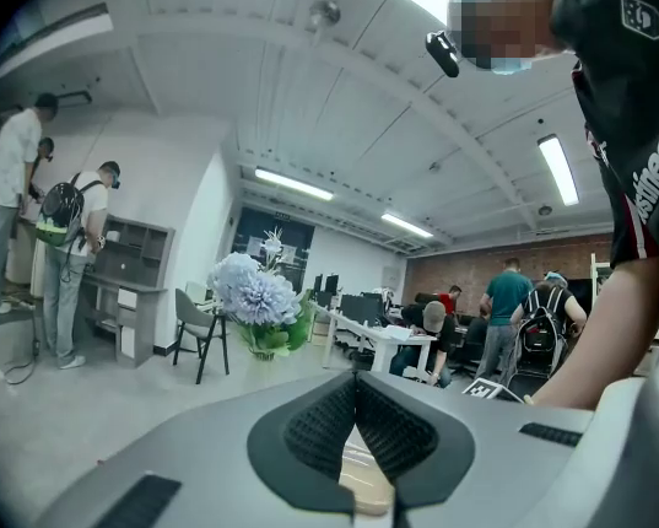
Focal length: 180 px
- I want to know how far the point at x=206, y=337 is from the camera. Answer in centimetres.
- I'd say 149.6 cm.
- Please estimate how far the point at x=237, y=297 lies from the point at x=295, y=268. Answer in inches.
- It comes to 184.8 in.
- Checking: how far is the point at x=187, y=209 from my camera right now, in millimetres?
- That's 1838 mm.
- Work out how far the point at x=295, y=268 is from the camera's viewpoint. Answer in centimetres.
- Close to 483.3 cm.
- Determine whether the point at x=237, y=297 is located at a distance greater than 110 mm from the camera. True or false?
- true
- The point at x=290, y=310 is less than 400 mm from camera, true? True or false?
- true
